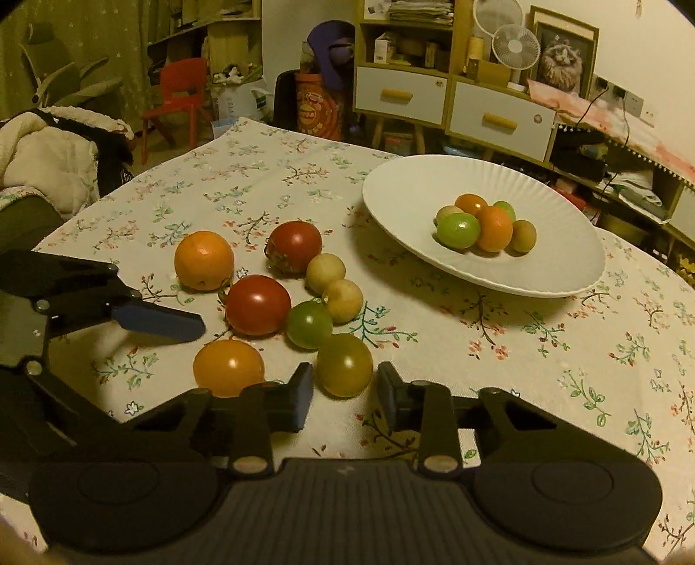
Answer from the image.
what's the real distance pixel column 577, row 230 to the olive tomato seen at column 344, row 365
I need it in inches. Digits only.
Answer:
9.5
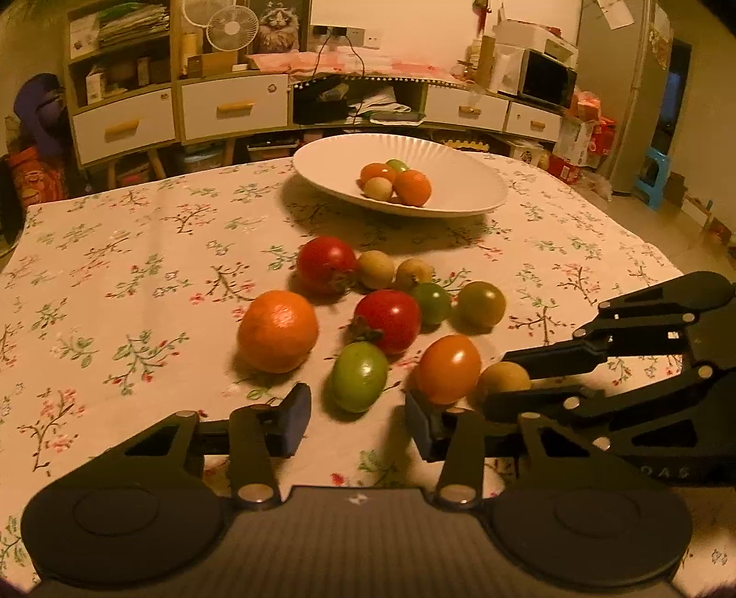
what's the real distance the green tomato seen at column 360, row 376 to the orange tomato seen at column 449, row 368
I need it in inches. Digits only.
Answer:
1.7
